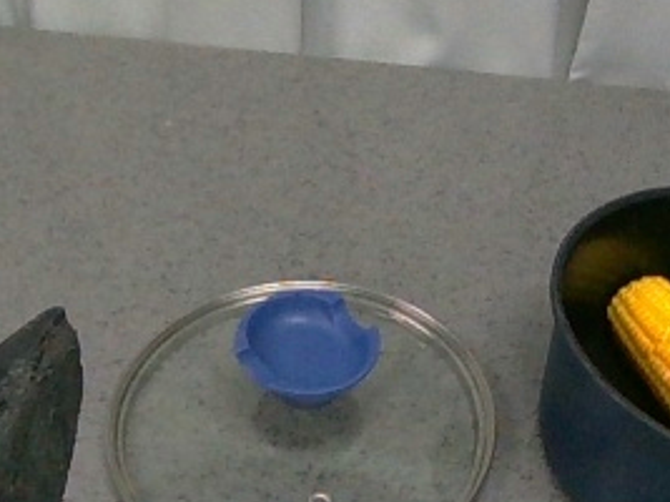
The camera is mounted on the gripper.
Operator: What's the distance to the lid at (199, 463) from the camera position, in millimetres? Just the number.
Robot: 438
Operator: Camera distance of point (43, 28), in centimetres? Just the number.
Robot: 75.4
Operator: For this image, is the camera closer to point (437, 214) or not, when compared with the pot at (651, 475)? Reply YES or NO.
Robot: NO
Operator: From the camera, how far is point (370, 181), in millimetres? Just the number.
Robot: 608
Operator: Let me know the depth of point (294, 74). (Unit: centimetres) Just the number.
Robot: 71.2
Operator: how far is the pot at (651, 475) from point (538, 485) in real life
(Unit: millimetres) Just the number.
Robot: 75
